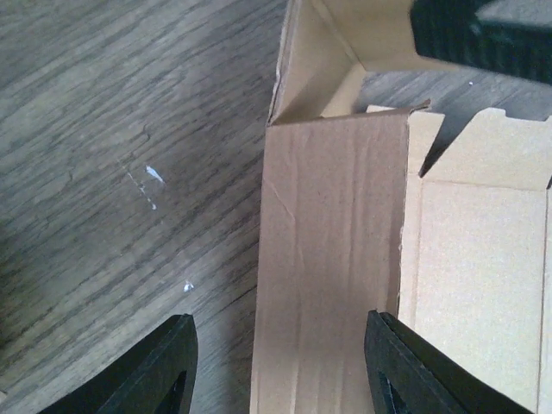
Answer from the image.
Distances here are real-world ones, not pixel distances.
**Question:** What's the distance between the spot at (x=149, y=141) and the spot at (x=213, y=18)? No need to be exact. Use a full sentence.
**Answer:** The distance separating the spot at (x=149, y=141) and the spot at (x=213, y=18) is roughly 8 cm.

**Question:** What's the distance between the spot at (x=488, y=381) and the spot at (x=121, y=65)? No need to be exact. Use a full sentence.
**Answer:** The distance separating the spot at (x=488, y=381) and the spot at (x=121, y=65) is roughly 29 cm.

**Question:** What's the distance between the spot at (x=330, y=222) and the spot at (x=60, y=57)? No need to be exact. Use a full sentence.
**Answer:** The distance separating the spot at (x=330, y=222) and the spot at (x=60, y=57) is roughly 17 cm.

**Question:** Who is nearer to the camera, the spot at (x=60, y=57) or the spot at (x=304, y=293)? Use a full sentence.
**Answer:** In this photo, of the spot at (x=60, y=57) and the spot at (x=304, y=293), the one closer to the camera is the spot at (x=304, y=293).

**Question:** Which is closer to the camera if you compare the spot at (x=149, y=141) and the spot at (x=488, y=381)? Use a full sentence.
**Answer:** Of the spot at (x=149, y=141) and the spot at (x=488, y=381), the lower depth value goes to the spot at (x=149, y=141).

